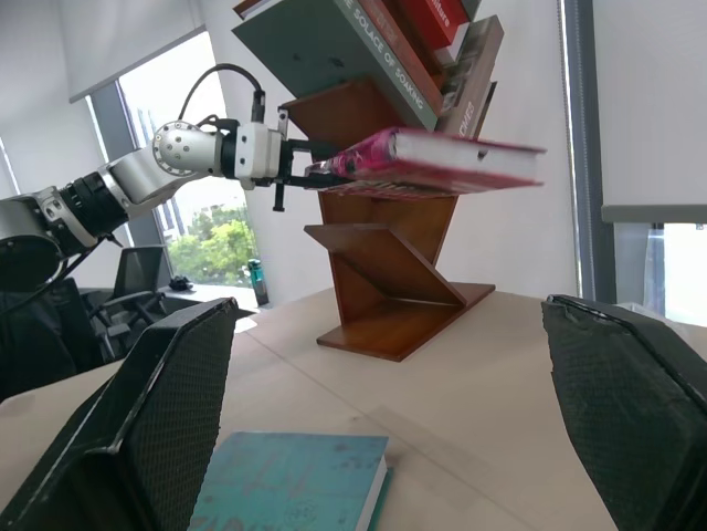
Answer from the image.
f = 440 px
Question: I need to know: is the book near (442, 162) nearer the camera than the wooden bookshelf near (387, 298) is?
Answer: Yes.

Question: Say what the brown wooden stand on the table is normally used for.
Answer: holding books

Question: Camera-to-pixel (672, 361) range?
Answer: 6.6 cm.

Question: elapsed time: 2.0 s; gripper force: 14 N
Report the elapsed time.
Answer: 2.0 s

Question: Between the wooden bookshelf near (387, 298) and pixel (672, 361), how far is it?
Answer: 71.2 cm.

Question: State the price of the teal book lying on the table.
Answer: I can't tell the teal book's price from the photo.

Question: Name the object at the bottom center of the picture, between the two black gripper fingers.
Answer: a teal book

